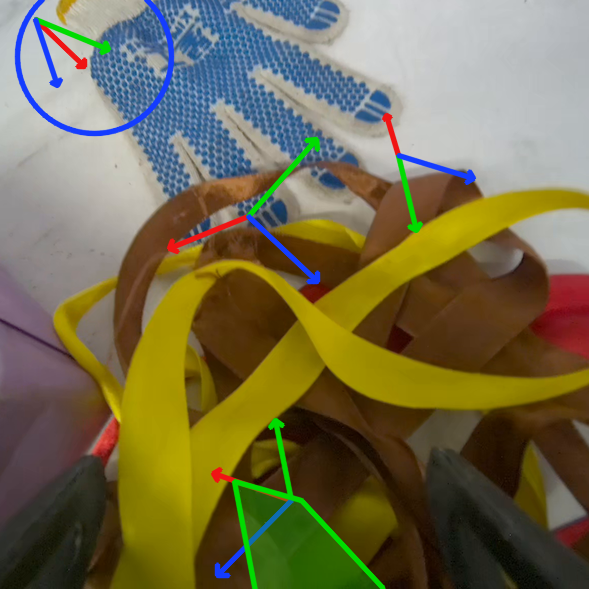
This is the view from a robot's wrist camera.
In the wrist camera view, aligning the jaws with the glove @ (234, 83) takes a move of 1.7 centimetres left and 9.1 centimetres up.
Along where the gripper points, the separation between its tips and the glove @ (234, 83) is 15.1 centimetres.
